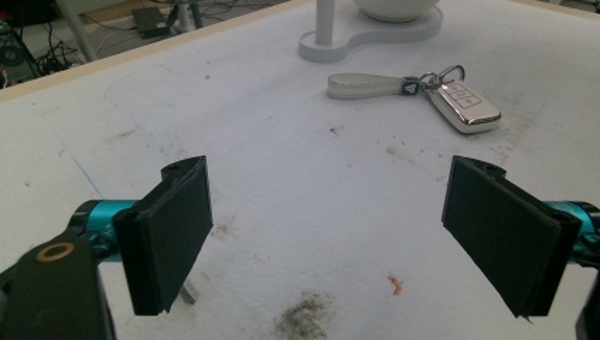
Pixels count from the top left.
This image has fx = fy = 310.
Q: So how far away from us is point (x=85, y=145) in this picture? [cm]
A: 25.0 cm
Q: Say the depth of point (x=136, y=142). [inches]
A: 10.0 in
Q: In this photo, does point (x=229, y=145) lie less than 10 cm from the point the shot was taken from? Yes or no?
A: No
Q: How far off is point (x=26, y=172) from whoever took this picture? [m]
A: 0.229 m
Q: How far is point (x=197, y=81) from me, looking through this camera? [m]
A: 0.324 m
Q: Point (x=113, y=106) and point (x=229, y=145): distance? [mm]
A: 131 mm
